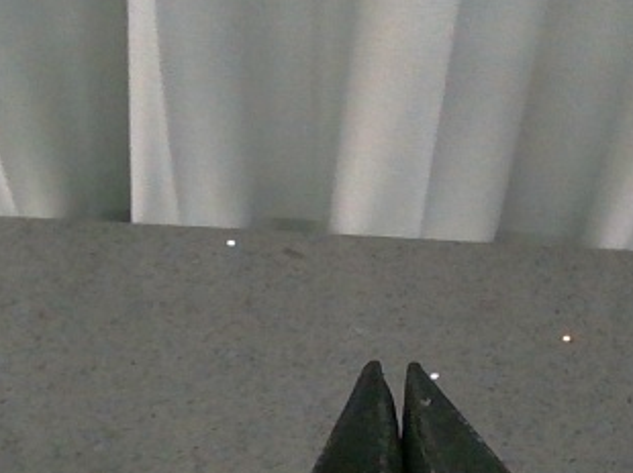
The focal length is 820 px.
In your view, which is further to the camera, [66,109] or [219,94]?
[66,109]

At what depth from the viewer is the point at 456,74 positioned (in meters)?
0.513

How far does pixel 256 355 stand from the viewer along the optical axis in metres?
0.489

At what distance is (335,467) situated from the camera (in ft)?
0.258

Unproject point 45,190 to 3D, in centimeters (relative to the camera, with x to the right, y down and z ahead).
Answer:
(-19.6, -3.3, 58.7)

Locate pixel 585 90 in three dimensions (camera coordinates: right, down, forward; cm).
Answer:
(18.0, -9.8, 54.7)

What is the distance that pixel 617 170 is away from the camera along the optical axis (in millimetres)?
571

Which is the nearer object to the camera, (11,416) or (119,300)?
(11,416)

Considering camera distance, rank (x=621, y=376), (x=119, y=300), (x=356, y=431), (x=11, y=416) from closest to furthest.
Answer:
(x=356, y=431) → (x=11, y=416) → (x=621, y=376) → (x=119, y=300)

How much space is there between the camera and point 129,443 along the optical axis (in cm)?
43.0

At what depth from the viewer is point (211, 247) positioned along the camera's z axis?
0.577 meters

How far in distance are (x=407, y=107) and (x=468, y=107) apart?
1.60 inches

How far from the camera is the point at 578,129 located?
1.852ft

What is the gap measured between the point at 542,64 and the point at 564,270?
0.478 feet

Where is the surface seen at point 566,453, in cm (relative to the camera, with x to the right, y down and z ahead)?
(13.4, 11.6, 43.9)

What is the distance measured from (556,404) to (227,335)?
0.197m

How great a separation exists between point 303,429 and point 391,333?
9.6 cm

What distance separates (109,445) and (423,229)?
0.899ft

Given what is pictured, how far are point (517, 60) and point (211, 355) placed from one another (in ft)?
0.861

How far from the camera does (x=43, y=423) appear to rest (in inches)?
17.29

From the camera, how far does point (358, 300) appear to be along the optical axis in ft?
1.755

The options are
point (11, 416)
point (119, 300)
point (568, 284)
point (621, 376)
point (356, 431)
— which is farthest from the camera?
point (568, 284)

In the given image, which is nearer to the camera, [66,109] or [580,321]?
[580,321]
